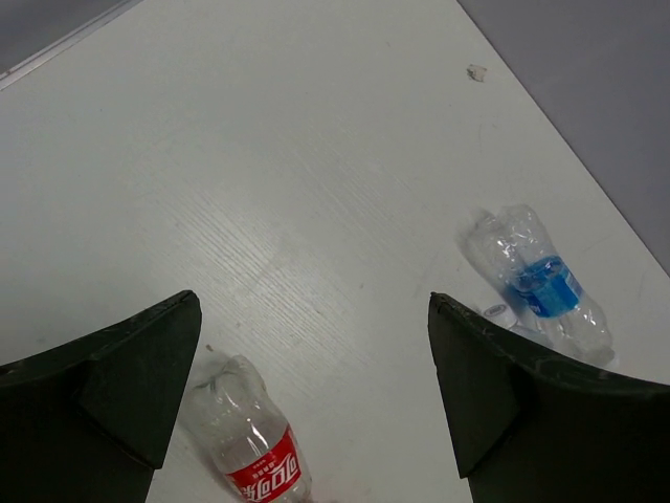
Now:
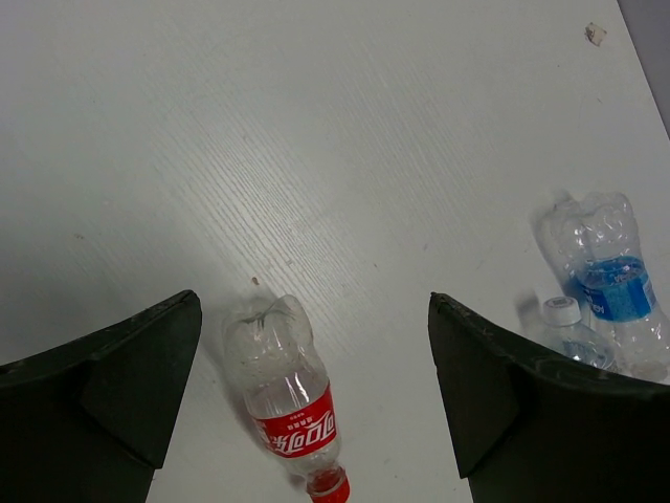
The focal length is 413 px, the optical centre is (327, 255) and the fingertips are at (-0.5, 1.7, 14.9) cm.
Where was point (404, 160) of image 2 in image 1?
[326, 214]
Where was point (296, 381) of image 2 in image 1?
[254, 432]
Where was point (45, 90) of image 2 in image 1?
out of view
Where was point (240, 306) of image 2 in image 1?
[199, 373]
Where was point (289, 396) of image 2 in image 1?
[249, 447]
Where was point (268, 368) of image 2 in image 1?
[226, 425]
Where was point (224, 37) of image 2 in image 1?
[146, 145]
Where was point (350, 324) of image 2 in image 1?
[305, 369]
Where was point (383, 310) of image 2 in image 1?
[334, 350]
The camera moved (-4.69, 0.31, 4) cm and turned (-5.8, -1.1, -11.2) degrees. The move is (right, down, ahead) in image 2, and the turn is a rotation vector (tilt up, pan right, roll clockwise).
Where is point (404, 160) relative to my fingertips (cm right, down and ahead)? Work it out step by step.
Same point in image 1: (326, 214)
Lens distortion: small
Corrected for the turn = (326, 214) rotated by (5.8, 1.1, 11.2) degrees = (346, 173)
Parallax in x = 346 - 404 = -58 px
Pixels from centre = 346 - 327 = 19 px
Depth = (focal length × move right - pixels from centre × move ahead) / parallax = (413 × (-4.69) - 19 × 4) / (-58) = (-1936.97 - 76) / (-58) = -2012.97 / (-58) = 34.7 cm
Right of the camera = (x - centre x) × depth / focal length = (404 - 327) × 34.7 / 413 = 6.5 cm
Down from the camera = (y - centre y) × depth / focal length = (160 - 255) × 34.7 / 413 = -8.0 cm
Offset = (right, down, depth) - fingertips = (6.5, -8.0, 34.7) - (-0.5, 1.7, 14.9) = (7.0, -9.7, 19.8) cm
Between the fingers? no
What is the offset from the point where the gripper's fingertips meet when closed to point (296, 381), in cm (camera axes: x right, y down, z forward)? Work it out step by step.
Same point in image 1: (254, 432)
Lens distortion: small
Corrected for the turn = (254, 432) rotated by (5.8, 1.1, 11.2) degrees = (237, 368)
Parallax in x = 237 - 296 = -59 px
Pixels from centre = 237 - 327 = -90 px
Depth = (focal length × move right - pixels from centre × move ahead) / parallax = (413 × (-4.69) - (-90) × 4) / (-59) = (-1936.97 - (-360)) / (-59) = -1576.97 / (-59) = 26.7 cm
Right of the camera = (x - centre x) × depth / focal length = (296 - 327) × 26.7 / 413 = -2.0 cm
Down from the camera = (y - centre y) × depth / focal length = (381 - 255) × 26.7 / 413 = 8.1 cm
Offset = (right, down, depth) - fingertips = (-2.0, 8.1, 26.7) - (-0.5, 1.7, 14.9) = (-1.5, 6.4, 11.8) cm
Between the fingers? no
